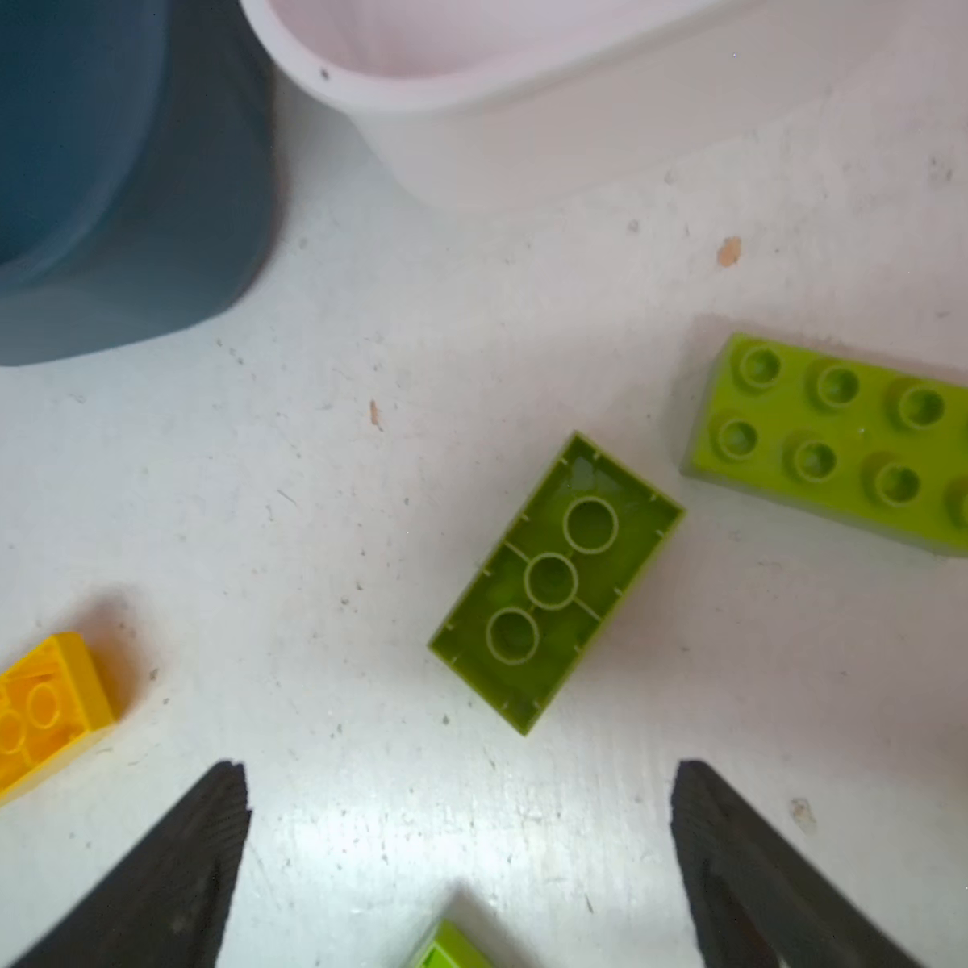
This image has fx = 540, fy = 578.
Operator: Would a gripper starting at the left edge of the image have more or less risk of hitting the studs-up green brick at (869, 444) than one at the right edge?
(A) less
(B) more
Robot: A
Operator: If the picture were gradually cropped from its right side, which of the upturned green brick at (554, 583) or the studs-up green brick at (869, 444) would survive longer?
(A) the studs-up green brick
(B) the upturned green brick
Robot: B
